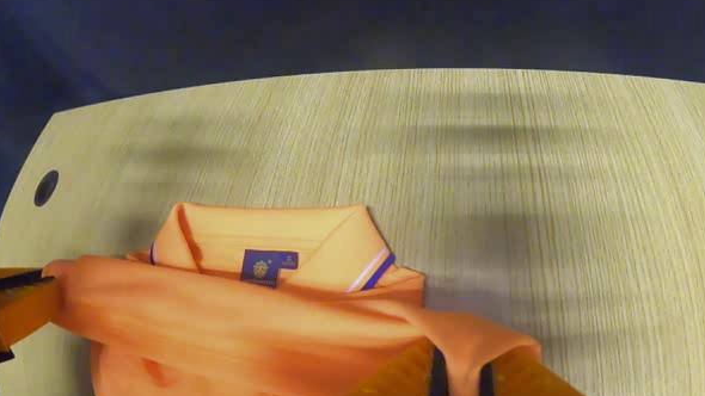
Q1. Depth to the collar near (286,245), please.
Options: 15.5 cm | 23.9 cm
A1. 23.9 cm

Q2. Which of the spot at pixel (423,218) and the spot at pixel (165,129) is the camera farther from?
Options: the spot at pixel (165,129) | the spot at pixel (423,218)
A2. the spot at pixel (165,129)

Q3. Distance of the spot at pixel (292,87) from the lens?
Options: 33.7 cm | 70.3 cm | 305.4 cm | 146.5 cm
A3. 33.7 cm

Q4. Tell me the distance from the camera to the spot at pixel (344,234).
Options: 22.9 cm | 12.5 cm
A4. 22.9 cm

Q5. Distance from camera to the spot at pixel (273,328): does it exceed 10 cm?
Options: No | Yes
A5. Yes

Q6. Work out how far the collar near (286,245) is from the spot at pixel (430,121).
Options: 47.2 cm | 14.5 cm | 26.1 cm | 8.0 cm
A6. 14.5 cm

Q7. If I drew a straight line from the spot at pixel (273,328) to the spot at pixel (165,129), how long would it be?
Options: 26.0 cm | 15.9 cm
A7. 26.0 cm

